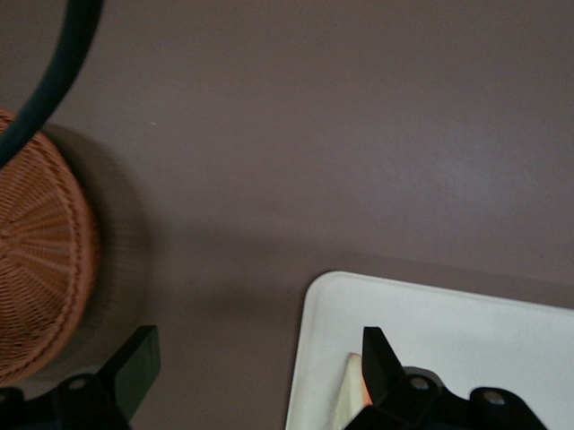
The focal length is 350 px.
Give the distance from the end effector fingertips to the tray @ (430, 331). about 23.7 centimetres
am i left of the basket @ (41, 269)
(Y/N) N
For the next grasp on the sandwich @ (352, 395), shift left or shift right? right
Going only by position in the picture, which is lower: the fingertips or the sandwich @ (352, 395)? the sandwich @ (352, 395)
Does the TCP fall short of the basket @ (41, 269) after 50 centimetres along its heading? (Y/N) N
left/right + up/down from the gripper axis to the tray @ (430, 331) 15.1 centimetres to the right and 8.5 centimetres down
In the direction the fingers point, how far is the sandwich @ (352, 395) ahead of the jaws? about 15.4 centimetres
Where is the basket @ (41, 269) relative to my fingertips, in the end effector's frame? 25.7 centimetres to the left, 3.7 centimetres down and 21.2 centimetres forward
